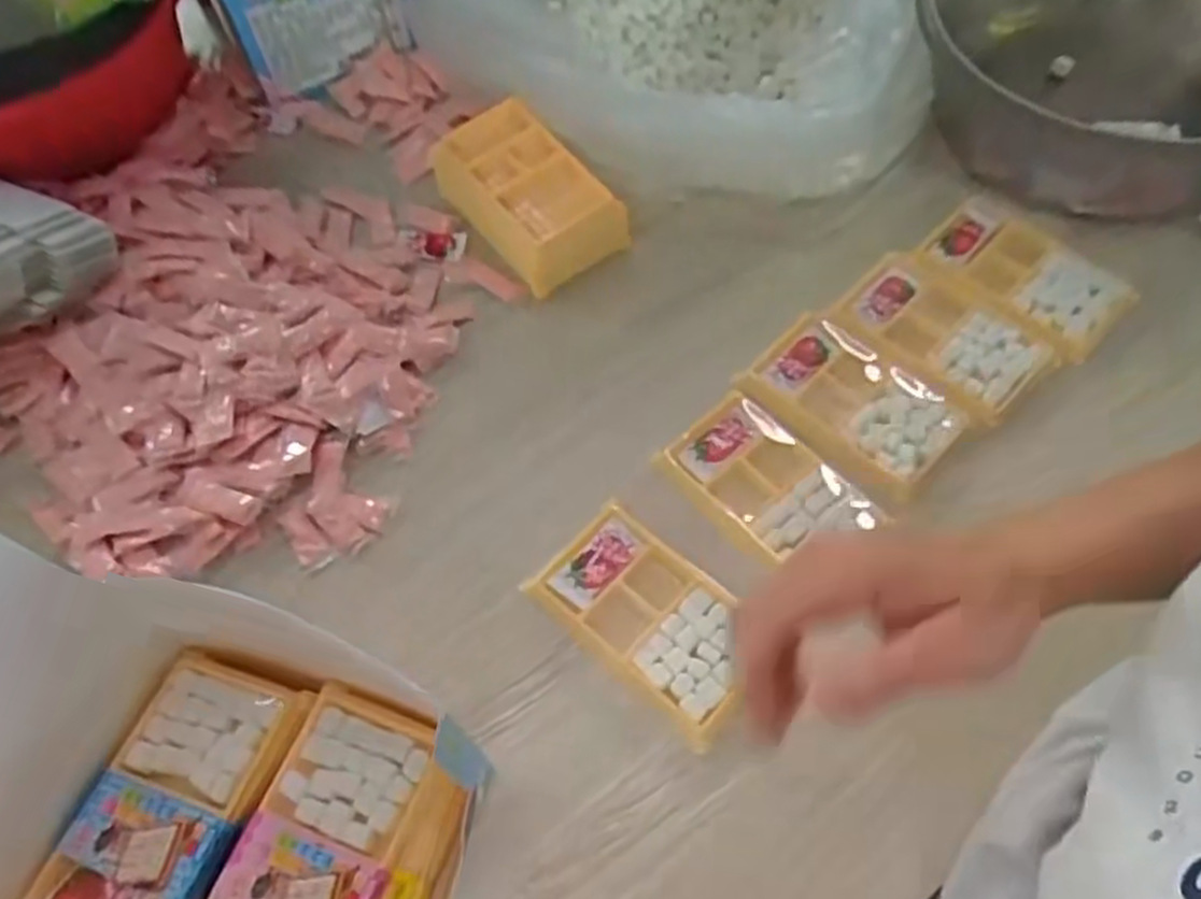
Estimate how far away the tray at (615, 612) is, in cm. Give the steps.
Endpoints: (560, 552), (732, 708)
Physical size ≈ 13.2 cm
Apparent size = √((732 - 560)² + (708 - 552)²) = 232 px
Focal length ≈ 860 px
Distance from the camera = focal length · physical size / apparent size = 860 · 13.2 / 232 = 48.9 cm
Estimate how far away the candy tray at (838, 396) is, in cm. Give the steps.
Endpoints: (776, 340), (934, 467)
Physical size ≈ 12.8 cm
Apparent size = √((934 - 776)² + (467 - 340)²) = 203 px
Distance from the camera = focal length · physical size / apparent size = 860 · 12.8 / 203 = 54.2 cm
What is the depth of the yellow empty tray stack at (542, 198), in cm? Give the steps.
Endpoints: (463, 124), (592, 266)
Physical size ≈ 13.9 cm
Apparent size = √((592 - 463)² + (266 - 124)²) = 192 px
Distance from the camera = focal length · physical size / apparent size = 860 · 13.9 / 192 = 62.3 cm
